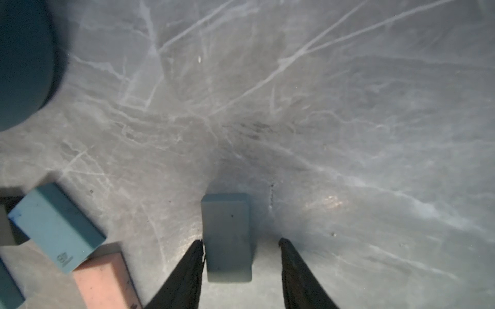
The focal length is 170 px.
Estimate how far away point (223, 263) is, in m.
0.092
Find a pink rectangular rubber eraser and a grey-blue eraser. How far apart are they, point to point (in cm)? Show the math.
Pink rectangular rubber eraser: pixel (102, 277), depth ~ 9.8 cm
Grey-blue eraser: pixel (224, 208), depth ~ 9.0 cm
Difference across the image ~ 8.0 cm
Depth difference = 9.8 - 9.0 = 0.8 cm
Total distance = sqrt(difference across the image**2 + depth difference**2) = sqrt(8.0**2 + 0.8**2) = 8.0 cm
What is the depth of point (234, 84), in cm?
8.9
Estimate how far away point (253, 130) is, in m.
0.092
